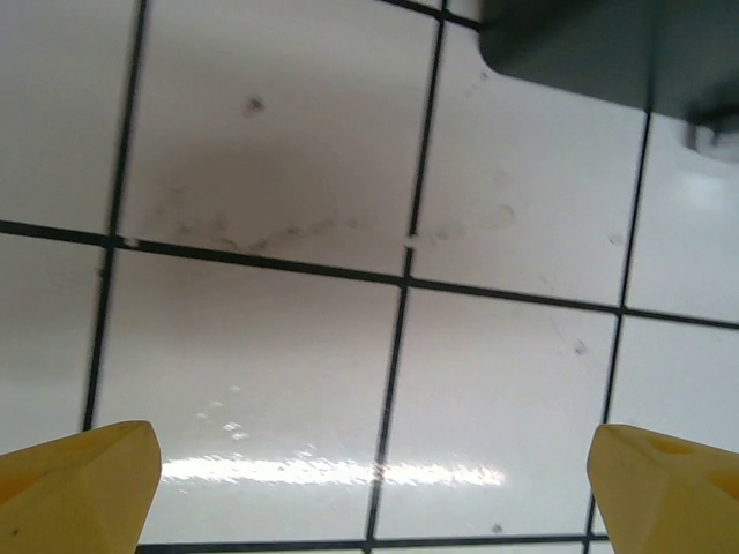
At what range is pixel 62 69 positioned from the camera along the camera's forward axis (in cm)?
13.8

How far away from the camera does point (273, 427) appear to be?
16.0 cm

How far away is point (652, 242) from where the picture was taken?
198mm

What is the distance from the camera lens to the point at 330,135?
0.160 metres

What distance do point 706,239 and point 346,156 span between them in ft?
0.556

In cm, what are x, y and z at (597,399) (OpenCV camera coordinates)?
(9.9, 5.2, 19.5)

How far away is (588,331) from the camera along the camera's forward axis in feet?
0.629

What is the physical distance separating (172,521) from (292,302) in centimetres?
8.4

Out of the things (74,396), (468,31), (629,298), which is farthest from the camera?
(629,298)

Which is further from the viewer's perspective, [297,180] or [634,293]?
[634,293]

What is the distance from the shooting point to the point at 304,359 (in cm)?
16.1

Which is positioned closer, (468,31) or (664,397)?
(468,31)

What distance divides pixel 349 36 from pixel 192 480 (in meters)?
0.163

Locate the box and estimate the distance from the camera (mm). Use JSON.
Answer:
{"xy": [577, 47], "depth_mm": 149}

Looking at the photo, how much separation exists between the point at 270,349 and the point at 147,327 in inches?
1.59

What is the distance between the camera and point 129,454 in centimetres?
8.4

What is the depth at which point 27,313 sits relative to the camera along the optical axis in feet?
0.454

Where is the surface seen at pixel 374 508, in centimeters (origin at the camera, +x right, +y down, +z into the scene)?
(0.3, 8.6, 17.1)
